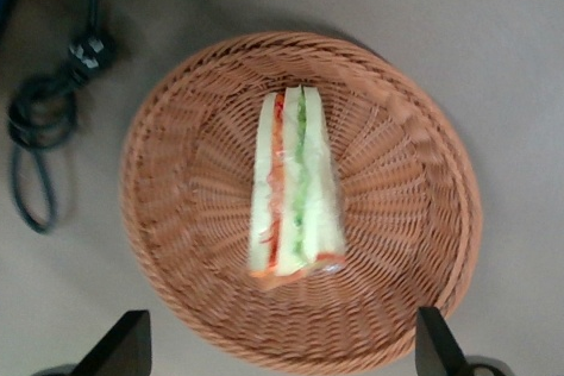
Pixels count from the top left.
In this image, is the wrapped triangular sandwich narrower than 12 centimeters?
Yes
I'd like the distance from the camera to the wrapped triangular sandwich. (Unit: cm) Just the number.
31.7
